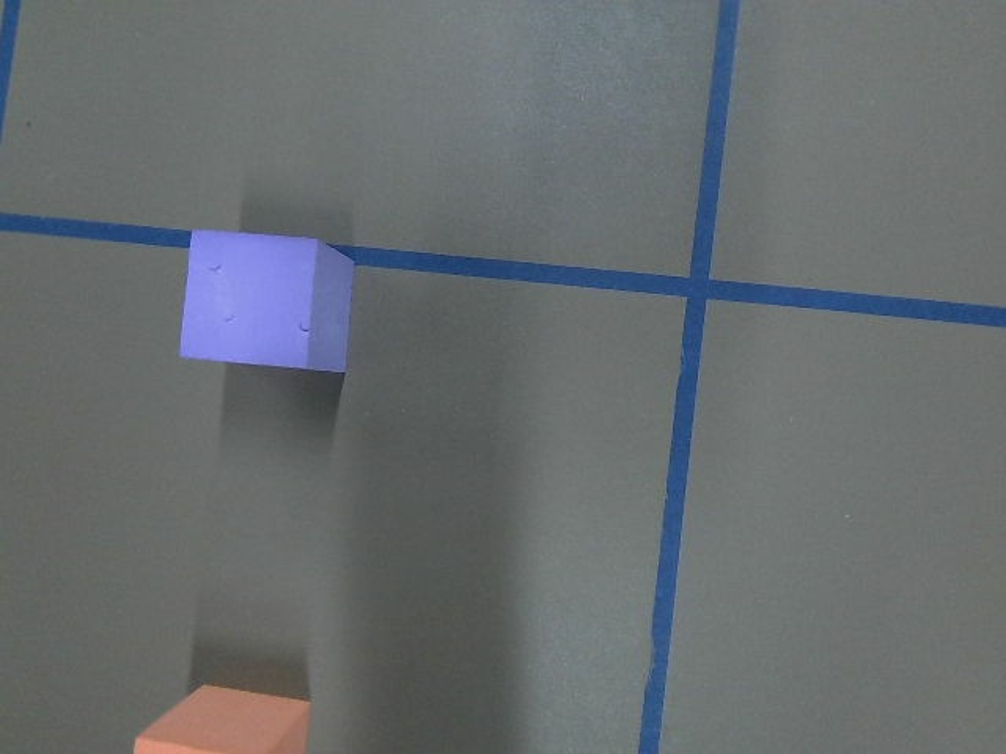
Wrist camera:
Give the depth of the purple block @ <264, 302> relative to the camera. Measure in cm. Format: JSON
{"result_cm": 33.6}
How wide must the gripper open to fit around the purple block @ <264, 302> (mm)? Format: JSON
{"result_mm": 81}
